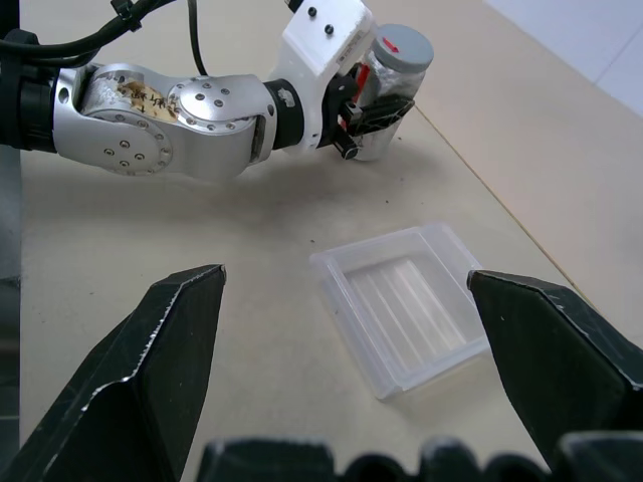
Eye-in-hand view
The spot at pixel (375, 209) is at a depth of 340 mm.
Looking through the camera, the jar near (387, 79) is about 308 mm away.
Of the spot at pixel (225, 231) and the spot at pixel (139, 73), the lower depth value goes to the spot at pixel (139, 73).
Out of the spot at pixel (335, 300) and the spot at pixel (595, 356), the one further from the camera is the spot at pixel (335, 300).
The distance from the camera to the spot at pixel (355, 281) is 287 mm.
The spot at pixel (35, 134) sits 221 mm from the camera.
